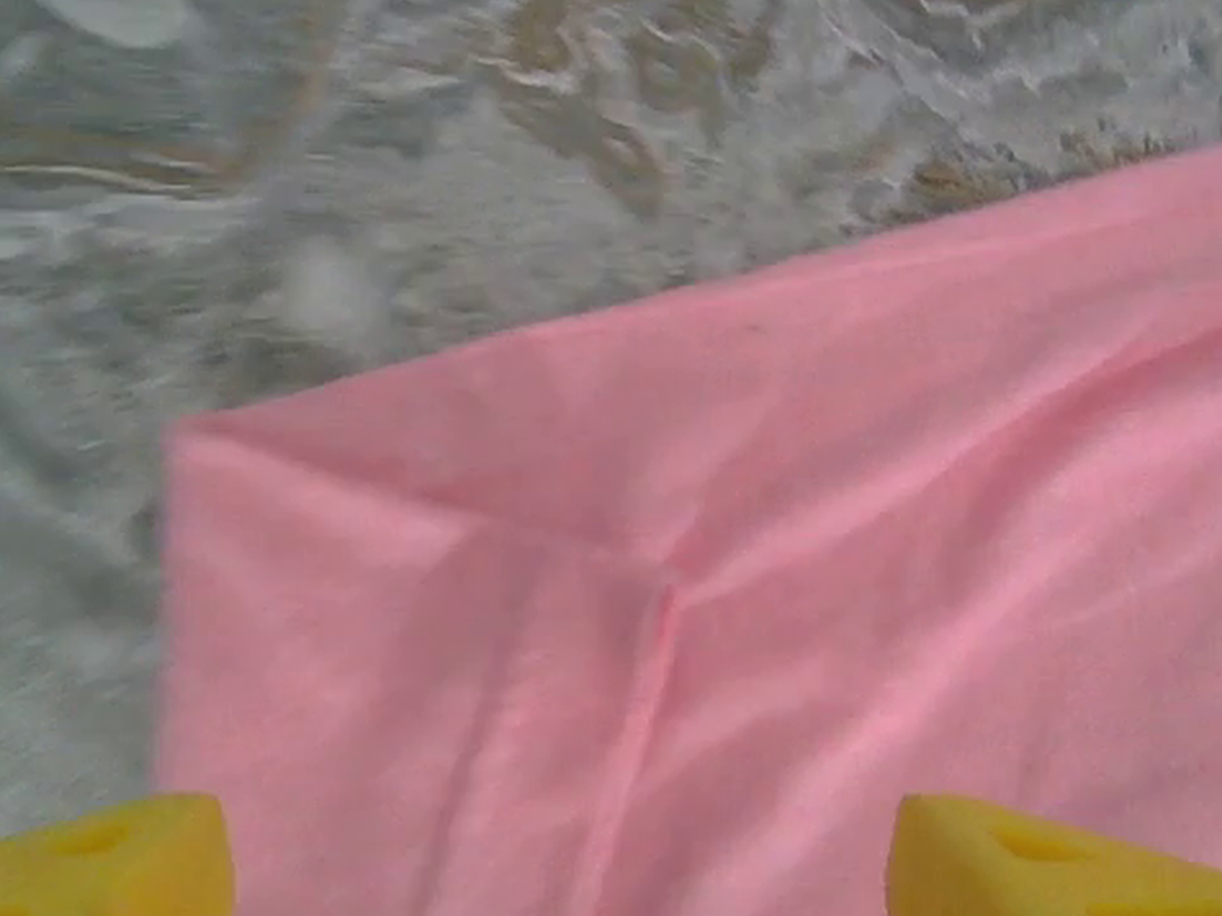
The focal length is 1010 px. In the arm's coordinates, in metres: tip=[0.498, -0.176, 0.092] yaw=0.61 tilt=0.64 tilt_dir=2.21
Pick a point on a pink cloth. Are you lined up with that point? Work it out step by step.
Pink cloth: pixel (585, 626)
Spot straight below the gripper: (567, 774)
Gap right in the image ≈ 0.003 m
Gap up in the image ≈ 0.024 m
Image right, in the arm's axes = (cos(yaw), sin(yaw)) = (cos(0.61), sin(0.61)) = (0.820, 0.573)
Image up, in the arm's axes = (-sin(yaw), cos(yaw)) = (-0.573, 0.820)
Move = gap right * image right + gap up * image up = 0.003 * (0.820, 0.573) + 0.024 * (-0.573, 0.820) = (-0.011, 0.021) m
Target = tip + move = (0.498, -0.176) + (-0.011, 0.021) = (0.487, -0.155) m
Length of the move = sqrt((-0.011)^2 + 0.021^2) = 0.024 m
Lined up (within 0.02 m)? 0.024 >= 0.02, so no
